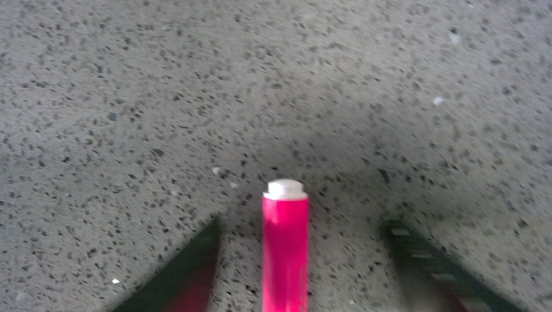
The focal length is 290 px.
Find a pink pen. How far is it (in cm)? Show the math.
Pixel: (284, 198)
Edge pixels: (263, 245), (307, 245)
Size in the image = 307 - 263 = 44 px
Actual size ≈ 1.6 cm
Depth = focal length × actual size / size in the image = 290 × 1.6 / 44 = 10.5 cm
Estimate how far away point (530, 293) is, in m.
0.095
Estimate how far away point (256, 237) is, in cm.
10.9
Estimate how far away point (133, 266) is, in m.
0.113
